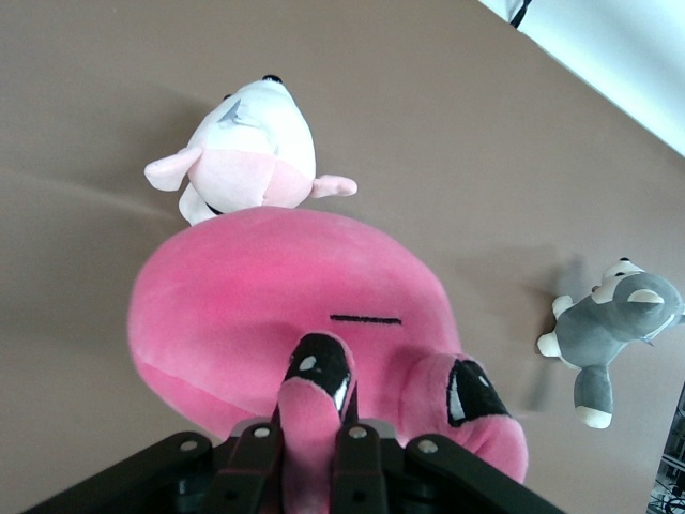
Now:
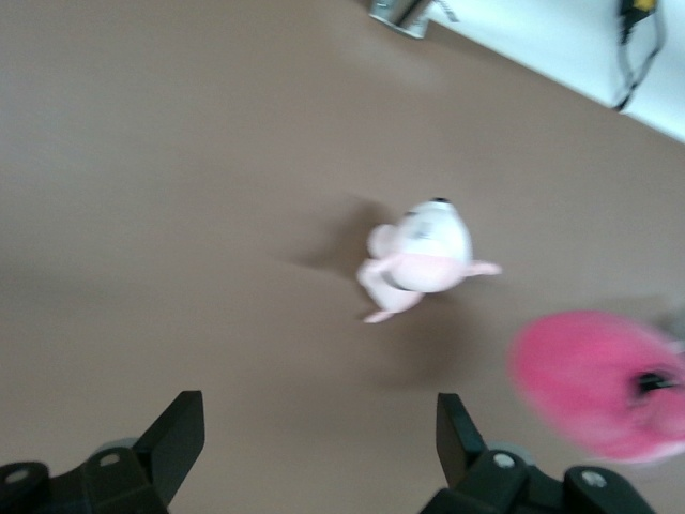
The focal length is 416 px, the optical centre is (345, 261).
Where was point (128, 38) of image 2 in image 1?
out of view
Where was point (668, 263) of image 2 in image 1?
[559, 210]
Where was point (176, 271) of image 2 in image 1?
out of view
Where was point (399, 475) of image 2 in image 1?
hidden
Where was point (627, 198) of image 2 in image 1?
[521, 131]
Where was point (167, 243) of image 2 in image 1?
out of view
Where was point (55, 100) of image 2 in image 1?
out of view
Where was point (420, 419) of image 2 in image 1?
hidden
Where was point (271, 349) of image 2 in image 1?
[35, 311]
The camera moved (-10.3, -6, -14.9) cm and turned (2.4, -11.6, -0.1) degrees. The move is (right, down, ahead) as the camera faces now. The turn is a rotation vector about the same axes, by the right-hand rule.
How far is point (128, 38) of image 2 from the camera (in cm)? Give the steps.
In image 1: out of view, so can't triangulate
Depth by eye ≈ 50.8 cm
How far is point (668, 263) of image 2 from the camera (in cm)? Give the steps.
In image 1: (559, 210)
Lens distortion: small
Corrected for the turn = (559, 210) rotated by (-2.4, 11.6, 0.1) degrees = (678, 222)
Shift in y = 222 - 263 = -41 px
Pixels from centre = 222 - 261 = -39 px
Depth = (focal length × move down - pixels from centre × move ahead) / shift = (416 × (-6) - (-39) × (-14.9)) / (-41) = (-2496 - 581.1) / (-41) = -3077.1 / (-41) = 75.1 cm
